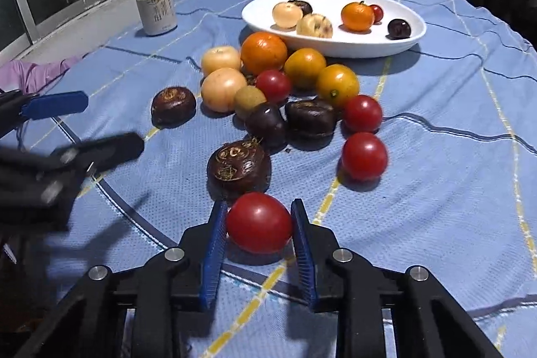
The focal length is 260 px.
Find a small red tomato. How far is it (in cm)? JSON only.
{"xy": [259, 225], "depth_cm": 10.6}
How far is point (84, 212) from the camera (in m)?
0.154
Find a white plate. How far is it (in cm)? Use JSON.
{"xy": [403, 45], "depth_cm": 23.0}
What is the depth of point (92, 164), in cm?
10.2
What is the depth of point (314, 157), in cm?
17.8
